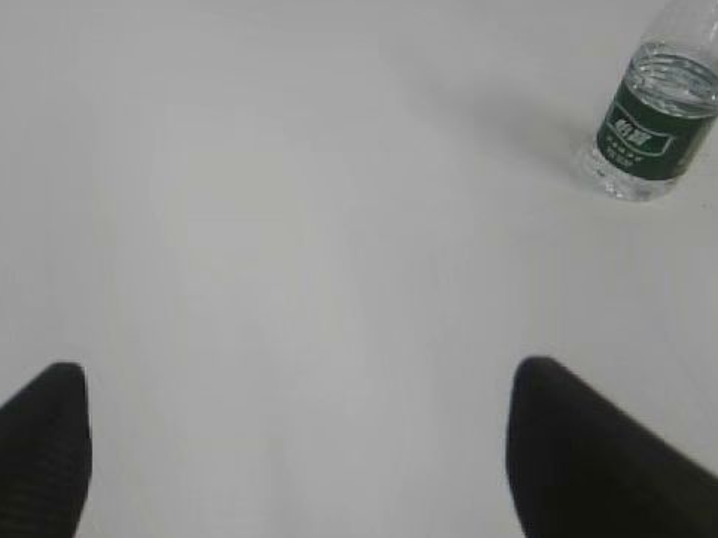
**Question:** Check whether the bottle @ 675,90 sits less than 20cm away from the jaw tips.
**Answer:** no

